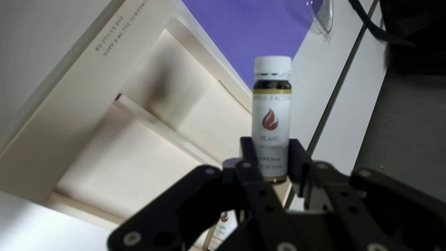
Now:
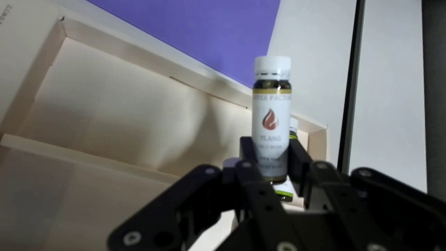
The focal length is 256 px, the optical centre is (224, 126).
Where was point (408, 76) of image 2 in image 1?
[357, 129]
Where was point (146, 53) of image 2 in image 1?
[214, 61]
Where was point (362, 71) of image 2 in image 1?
[332, 116]
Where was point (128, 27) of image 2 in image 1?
[203, 32]
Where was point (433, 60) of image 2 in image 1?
[376, 123]
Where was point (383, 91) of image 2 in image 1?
[339, 135]
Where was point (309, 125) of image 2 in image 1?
hidden
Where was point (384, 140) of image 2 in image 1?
hidden
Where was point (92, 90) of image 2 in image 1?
[169, 74]
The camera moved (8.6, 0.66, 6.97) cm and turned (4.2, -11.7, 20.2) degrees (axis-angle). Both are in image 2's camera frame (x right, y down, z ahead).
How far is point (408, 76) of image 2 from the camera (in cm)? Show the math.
In image 1: (357, 129)
Lens distortion: small
Without the rotation = (357, 129) rotated by (-4.2, 11.7, -20.2) degrees = (426, 87)
Parallax in x = 426 - 408 = 18 px
Pixels from centre = 426 - 224 = 202 px
Depth = (focal length · move right - pixels from centre · move ahead) / parallax = (256 · 8.6 - 202 · 6.97) / 18 = (2201.6 - 1407.94) / 18 = 793.66 / 18 = 44.1 cm
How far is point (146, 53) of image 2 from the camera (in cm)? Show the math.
In image 1: (214, 61)
Lens distortion: small
Without the rotation = (214, 61) rotated by (-4.2, 11.7, -20.2) degrees = (247, 78)
Parallax in x = 247 - 146 = 101 px
Pixels from centre = 247 - 224 = 23 px
Depth = (focal length · move right - pixels from centre · move ahead) / parallax = (256 · 8.6 - 23 · 6.97) / 101 = (2201.6 - 160.31) / 101 = 2041.29 / 101 = 20.2 cm
